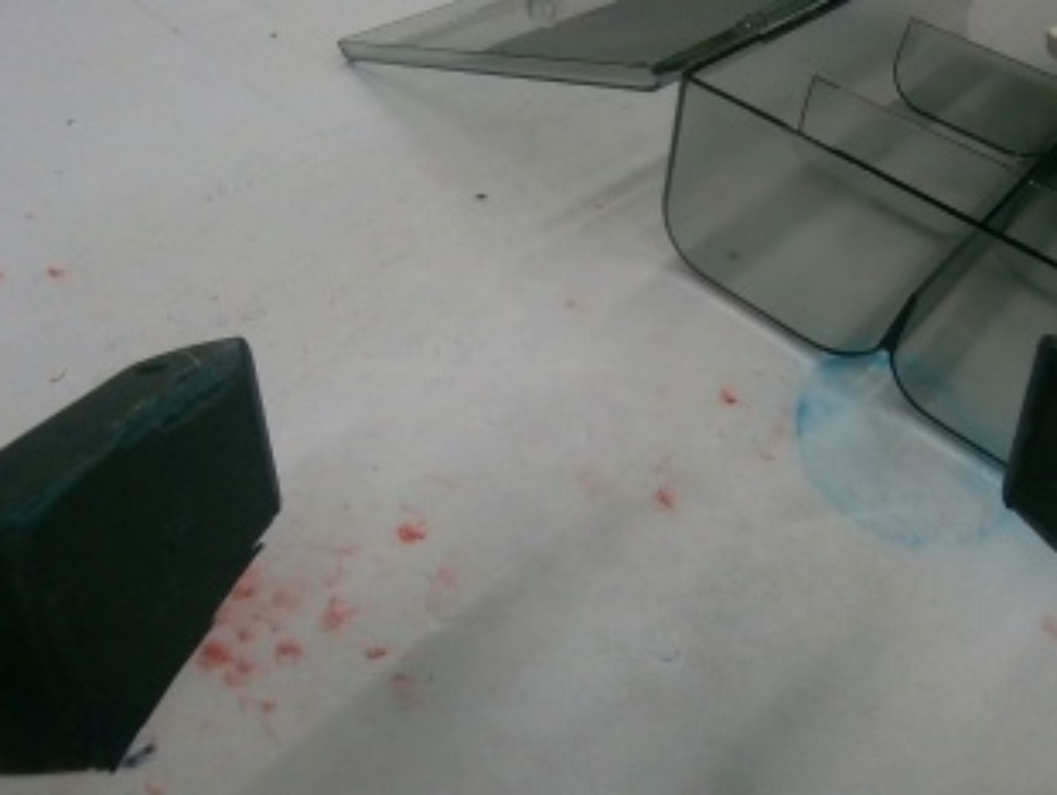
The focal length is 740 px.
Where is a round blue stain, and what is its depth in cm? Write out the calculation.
Position in the image: (908, 486)
Opposite edges: (809, 381), (968, 541)
Span in pixels = √((968 - 809)² + (541 - 381)²) = 226 px
Actual span ≈ 4.4 cm
Distance = focal length · actual span / span in pixels = 740 · 4.4 / 226 = 14.4 cm
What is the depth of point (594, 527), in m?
0.13
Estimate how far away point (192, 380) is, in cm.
6.9
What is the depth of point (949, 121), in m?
0.24
